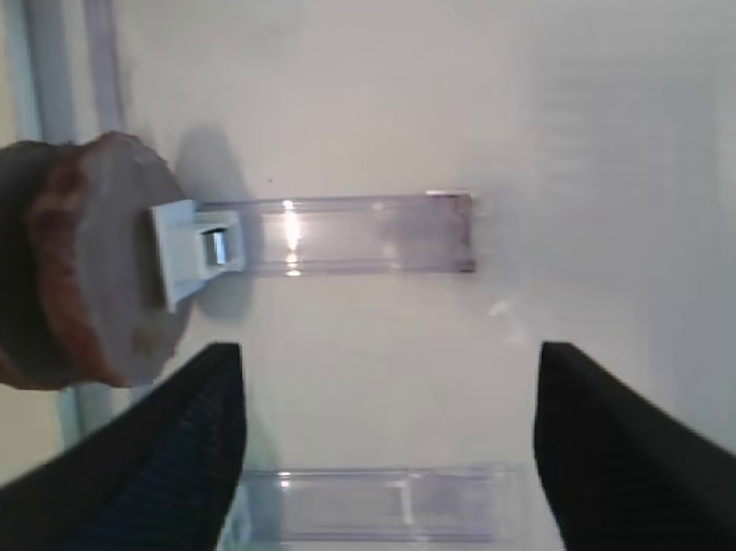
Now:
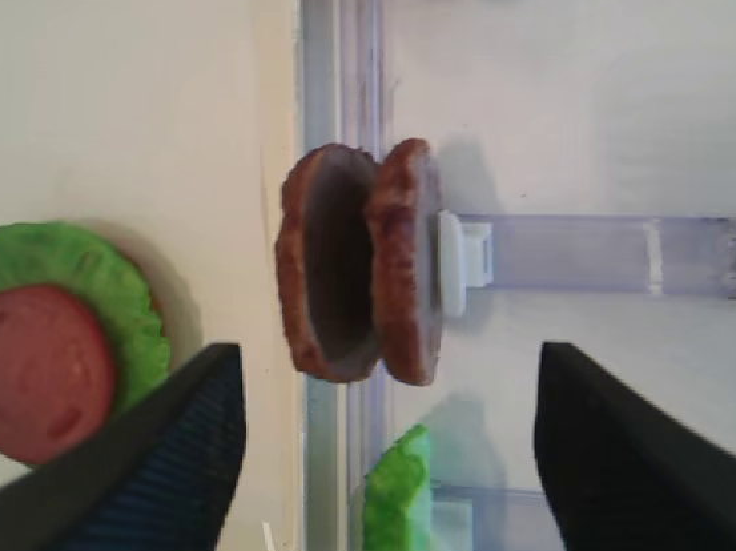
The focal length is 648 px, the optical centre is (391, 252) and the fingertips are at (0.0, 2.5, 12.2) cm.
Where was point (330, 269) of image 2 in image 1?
[19, 276]
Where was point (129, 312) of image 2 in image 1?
out of view
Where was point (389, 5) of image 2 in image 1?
out of view
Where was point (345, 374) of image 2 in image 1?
[54, 382]
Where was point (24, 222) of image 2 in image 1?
out of view
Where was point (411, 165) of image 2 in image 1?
[86, 166]
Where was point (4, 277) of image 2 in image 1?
out of view
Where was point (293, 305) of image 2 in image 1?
out of view
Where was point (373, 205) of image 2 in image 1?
[32, 212]
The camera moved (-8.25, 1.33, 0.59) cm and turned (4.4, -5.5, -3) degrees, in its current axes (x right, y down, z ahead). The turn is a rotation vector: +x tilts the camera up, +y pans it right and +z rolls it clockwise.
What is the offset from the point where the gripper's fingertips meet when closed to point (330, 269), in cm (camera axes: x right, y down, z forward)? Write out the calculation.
Match in image 1: (19, 276)
Lens distortion: small
Without the rotation = (19, 276) rotated by (-4.4, 5.5, 3) degrees = (94, 307)
Disparity in x = 94 - 330 = -236 px
Pixels from centre = 94 - 391 = -297 px
Depth = (focal length * move right - pixels from centre * move ahead) / disparity = (648 * (-8.25) - (-297) * 0.59) / (-236) = (-5346 - (-175.23)) / (-236) = -5170.77 / (-236) = 21.9 cm
Right of the camera = (x - centre x) * depth / focal length = (330 - 391) * 21.9 / 648 = -2.1 cm
Down from the camera = (y - centre y) * depth / focal length = (269 - 252) * 21.9 / 648 = 0.6 cm
From the fingertips = (right, down, depth) - fingertips = (-2.1, 0.6, 21.9) - (0.0, 2.5, 12.2) = (-2.1, -1.9, 9.7) cm
Between the fingers? no
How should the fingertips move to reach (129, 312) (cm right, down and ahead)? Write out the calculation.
Match in image 1: out of view, so can't triangulate
Estimated depth ~ 29.3 cm
Right of the camera = (x - centre x) * depth / focal length = (129 - 391) * 29.3 / 648 = -11.8 cm
Down from the camera = (y - centre y) * depth / focal length = (312 - 252) * 29.3 / 648 = 2.7 cm
From the fingertips = (right, down, depth) - fingertips = (-11.8, 2.7, 29.3) - (0.0, 2.5, 12.2) = (-11.8, 0.2, 17.1) cm
Between the fingers? no
